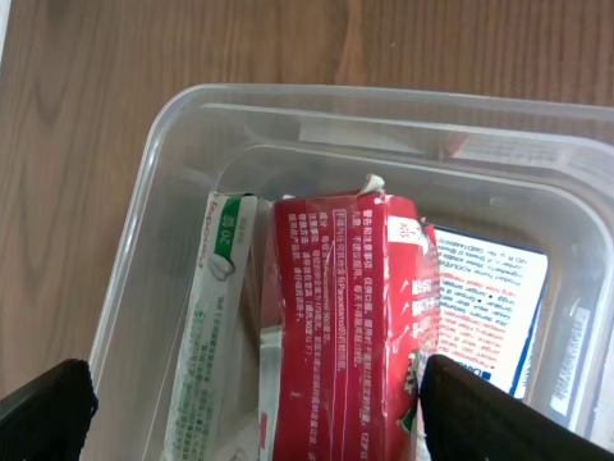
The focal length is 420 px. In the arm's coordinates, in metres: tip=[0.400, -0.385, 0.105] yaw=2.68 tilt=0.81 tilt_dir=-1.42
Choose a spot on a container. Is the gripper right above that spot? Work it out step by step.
Container: pixel (523, 173)
Spot straight below the gripper: (270, 371)
Offset right in the image ≈ 0.065 m
Offset up in the image ≈ 0.069 m
Image right, in the arm's axes = (cos(yaw), sin(yaw)) = (cos(2.68), sin(2.68)) = (-0.895, 0.445)
Image up, in the arm's axes = (-sin(yaw), cos(yaw)) = (-0.445, -0.895)
Move = offset right × image right + offset up × image up = 0.065 × (-0.895, 0.445) + 0.069 × (-0.445, -0.895) = (-0.089, -0.033) m
New position = tip + move = (0.400, -0.385) + (-0.089, -0.033) = (0.311, -0.418) m
Length of the move = √((-0.089)² + (-0.033)²) = 0.095 m
Lined up (within 0.02 m)? 0.095 ≥ 0.02, so no
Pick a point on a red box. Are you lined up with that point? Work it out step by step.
Red box: pixel (356, 254)
Spot straight below the gripper: (270, 371)
Offset right in the image ≈ 0.024 m
Offset up in the image ≈ 0.029 m
Image right, in the arm's axes = (cos(yaw), sin(yaw)) = (cos(2.68), sin(2.68)) = (-0.895, 0.445)
Image up, in the arm's axes = (-sin(yaw), cos(yaw)) = (-0.445, -0.895)
Move = offset right × image right + offset up × image up = 0.024 × (-0.895, 0.445) + 0.029 × (-0.445, -0.895) = (-0.034, -0.015) m
New position = tip + move = (0.400, -0.385) + (-0.034, -0.015) = (0.366, -0.400) m
Length of the move = √((-0.034)² + (-0.015)²) = 0.037 m
Lined up (within 0.02 m)? 0.037 ≥ 0.02, so no
